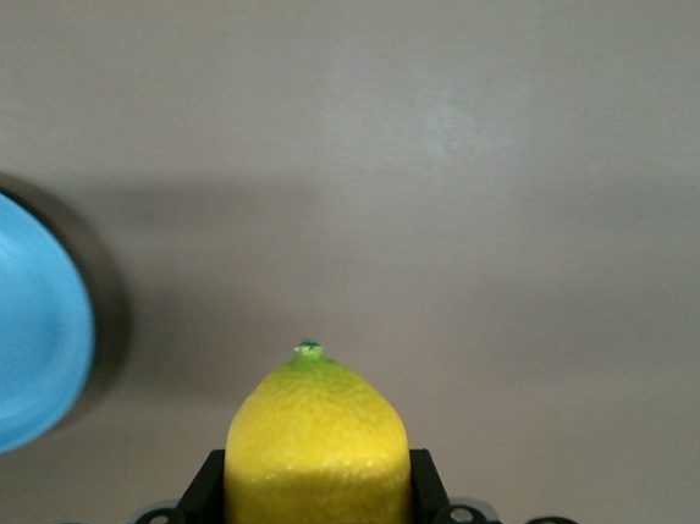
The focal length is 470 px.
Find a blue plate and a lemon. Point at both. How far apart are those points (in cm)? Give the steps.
Blue plate: pixel (25, 304), depth ≈ 31.0 cm
Lemon: pixel (318, 489), depth ≈ 11.3 cm
Offset across the image ≈ 21.2 cm
Depth offset = 31.0 − 11.3 = 19.7 cm
Total distance = √(offset across the image² + depth offset²) = √(21.2² + 19.7²) = 28.9 cm
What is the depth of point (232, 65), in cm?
30.1
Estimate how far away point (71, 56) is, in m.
0.289
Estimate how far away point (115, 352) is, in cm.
33.8
